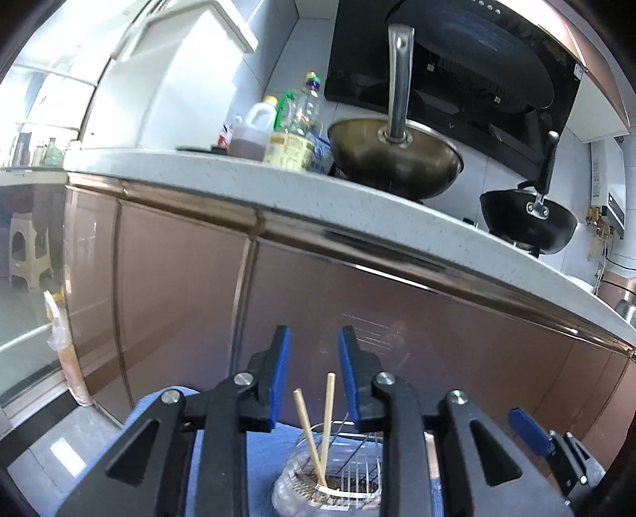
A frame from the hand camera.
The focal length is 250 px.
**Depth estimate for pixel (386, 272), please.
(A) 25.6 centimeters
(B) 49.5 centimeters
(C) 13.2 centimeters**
A

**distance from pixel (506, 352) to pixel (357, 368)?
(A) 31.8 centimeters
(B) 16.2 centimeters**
A

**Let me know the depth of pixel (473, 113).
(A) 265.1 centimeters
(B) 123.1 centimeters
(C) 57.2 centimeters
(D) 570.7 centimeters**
C

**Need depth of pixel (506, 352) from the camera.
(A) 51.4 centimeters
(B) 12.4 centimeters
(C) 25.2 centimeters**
C

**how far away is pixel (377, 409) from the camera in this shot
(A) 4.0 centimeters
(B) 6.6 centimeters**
B

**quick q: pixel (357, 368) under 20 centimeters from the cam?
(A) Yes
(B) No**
A

